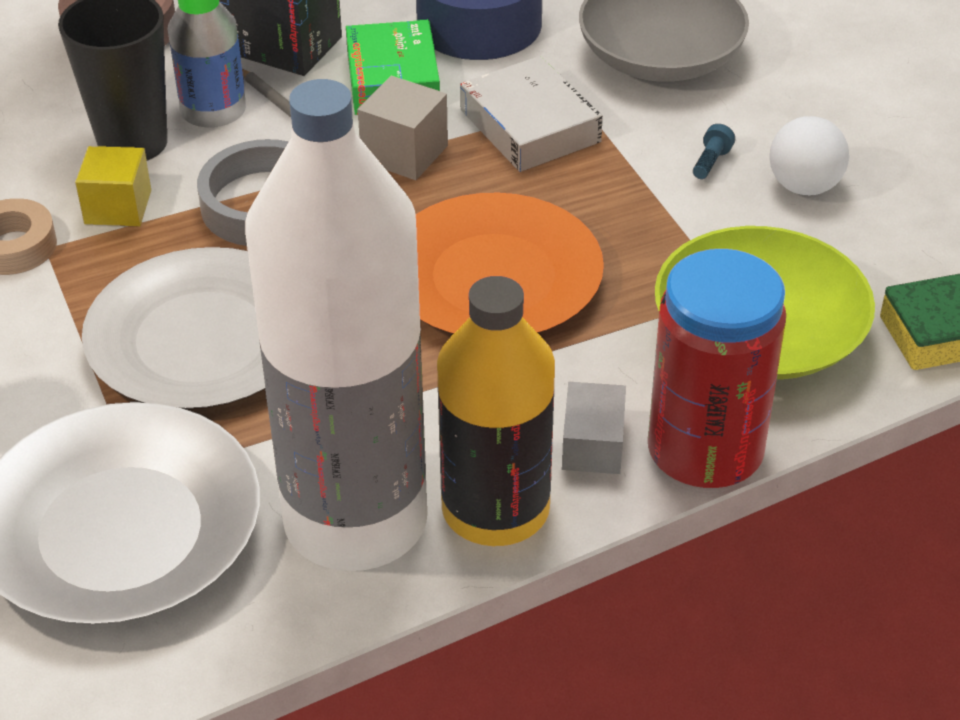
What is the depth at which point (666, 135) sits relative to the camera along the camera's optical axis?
133.7 cm

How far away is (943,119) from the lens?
1.350 m

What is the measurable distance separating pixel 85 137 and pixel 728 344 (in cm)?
58.0

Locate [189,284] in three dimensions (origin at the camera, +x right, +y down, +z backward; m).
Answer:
(-0.199, -0.052, -1.209)

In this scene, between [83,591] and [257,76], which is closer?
[83,591]

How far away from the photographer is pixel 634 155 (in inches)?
51.96

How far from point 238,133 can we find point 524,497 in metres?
0.454

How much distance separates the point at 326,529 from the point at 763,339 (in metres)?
0.273

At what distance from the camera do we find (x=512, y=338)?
96.1 centimetres

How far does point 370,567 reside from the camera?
104.0 cm

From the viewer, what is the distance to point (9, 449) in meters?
1.079

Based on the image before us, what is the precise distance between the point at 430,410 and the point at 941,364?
337 millimetres

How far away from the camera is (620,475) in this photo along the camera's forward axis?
109.3cm

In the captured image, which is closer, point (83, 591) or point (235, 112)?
point (83, 591)

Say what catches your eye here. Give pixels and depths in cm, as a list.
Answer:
- ball (809, 155): 124.5 cm
- jar (716, 367): 100.4 cm

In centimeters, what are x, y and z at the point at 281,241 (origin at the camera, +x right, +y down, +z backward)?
(-9.9, -5.9, -87.8)

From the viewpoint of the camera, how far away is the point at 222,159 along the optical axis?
1.280m
